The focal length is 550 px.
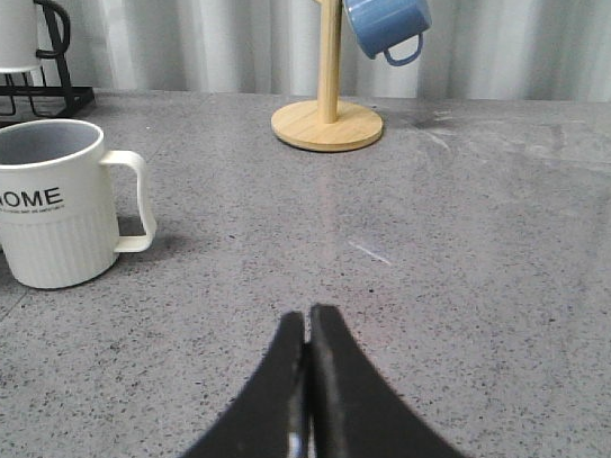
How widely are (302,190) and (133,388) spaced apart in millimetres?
247

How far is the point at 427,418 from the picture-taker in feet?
0.959

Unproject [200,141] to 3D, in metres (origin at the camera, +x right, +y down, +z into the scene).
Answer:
(-0.115, -0.097, 0.607)

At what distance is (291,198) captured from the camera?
1.615 feet

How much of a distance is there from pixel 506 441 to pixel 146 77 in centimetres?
66.5

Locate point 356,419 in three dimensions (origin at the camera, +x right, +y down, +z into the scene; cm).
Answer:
(0.7, 2.5, 7.5)

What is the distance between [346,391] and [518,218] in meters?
0.416

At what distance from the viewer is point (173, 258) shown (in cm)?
41.5

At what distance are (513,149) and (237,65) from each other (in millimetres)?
377

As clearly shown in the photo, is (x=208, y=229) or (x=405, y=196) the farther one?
(x=405, y=196)

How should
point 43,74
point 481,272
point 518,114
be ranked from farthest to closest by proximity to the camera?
point 43,74
point 518,114
point 481,272

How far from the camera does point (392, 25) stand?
1.691 feet

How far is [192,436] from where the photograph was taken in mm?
284

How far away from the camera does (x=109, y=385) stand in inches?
12.29

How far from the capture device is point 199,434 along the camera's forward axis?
285 mm

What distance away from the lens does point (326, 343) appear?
0.096 m

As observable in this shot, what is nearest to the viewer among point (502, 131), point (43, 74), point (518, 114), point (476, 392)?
point (476, 392)

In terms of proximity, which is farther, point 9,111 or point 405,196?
point 9,111

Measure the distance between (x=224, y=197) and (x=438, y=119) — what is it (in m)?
0.299

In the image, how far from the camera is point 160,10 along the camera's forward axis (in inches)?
28.90

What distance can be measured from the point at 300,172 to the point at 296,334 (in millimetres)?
442

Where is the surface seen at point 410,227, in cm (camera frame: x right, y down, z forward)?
(8.5, -0.1, 44.8)
